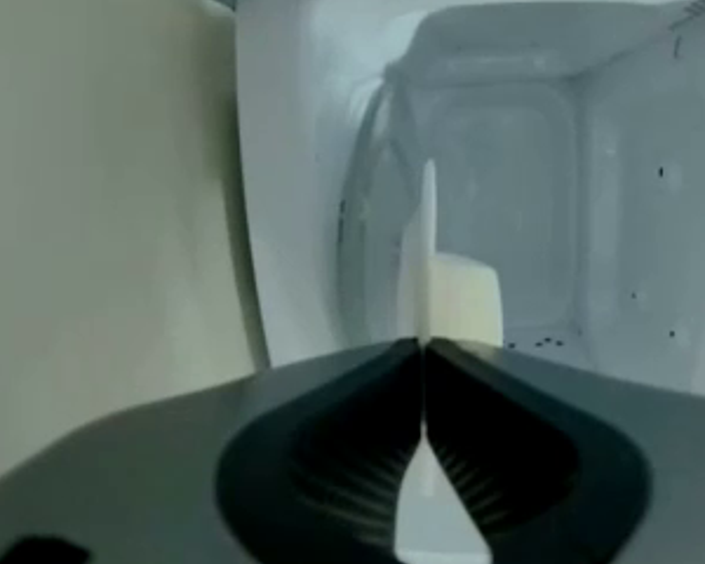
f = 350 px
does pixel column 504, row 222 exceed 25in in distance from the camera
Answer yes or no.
no

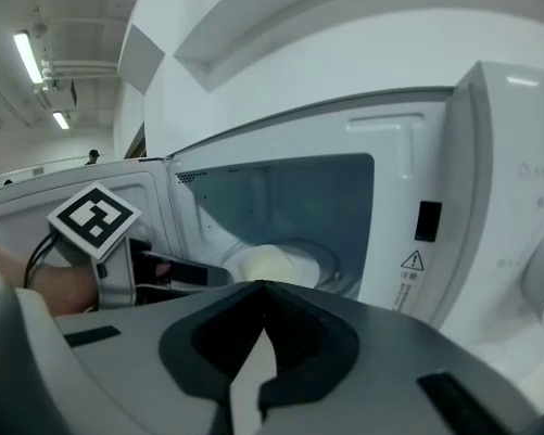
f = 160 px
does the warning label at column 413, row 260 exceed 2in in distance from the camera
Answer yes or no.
yes

